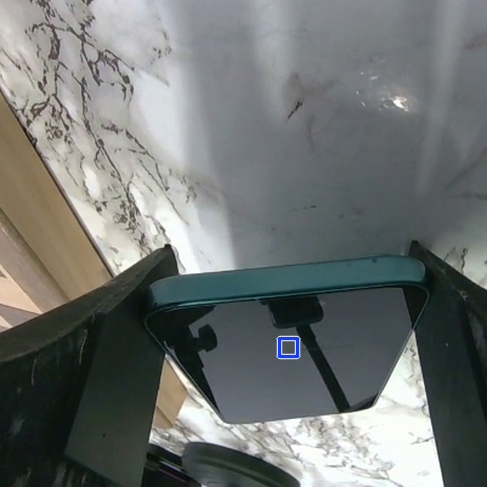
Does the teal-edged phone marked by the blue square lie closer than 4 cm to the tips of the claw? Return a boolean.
True

